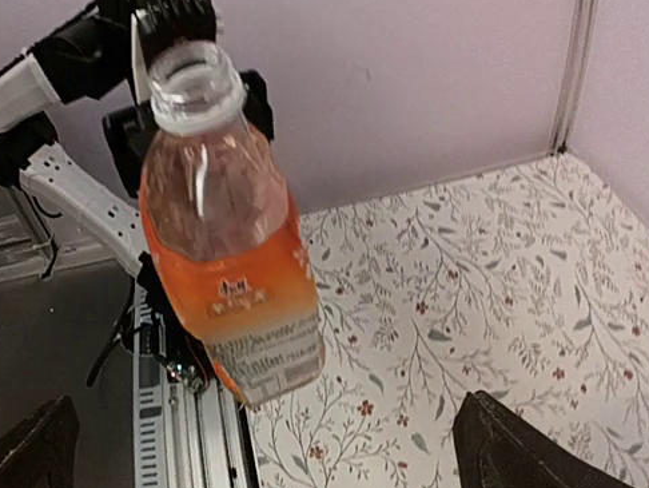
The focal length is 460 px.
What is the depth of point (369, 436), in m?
0.448
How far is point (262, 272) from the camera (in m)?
0.151
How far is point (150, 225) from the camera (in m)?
0.160
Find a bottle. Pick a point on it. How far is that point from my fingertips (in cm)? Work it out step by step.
Where the fingertips would meet: at (265, 426), depth ≈ 9.3 cm
Bottle: at (221, 217), depth ≈ 14.6 cm
Ahead = object depth − fingertip depth = 14.6 − 9.3 = 5.3 cm
Right of the fingertips ≈ -1.4 cm
Down from the fingertips ≈ -4.5 cm
Distance = √(ahead² + right² + down²) = √(5.3² + (-1.4)² + (-4.5)²) = 7.1 cm
